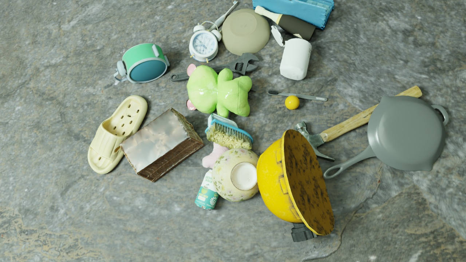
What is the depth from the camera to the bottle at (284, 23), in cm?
97.5
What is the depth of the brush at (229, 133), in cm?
91.1
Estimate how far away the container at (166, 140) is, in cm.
92.6
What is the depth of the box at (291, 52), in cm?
94.9
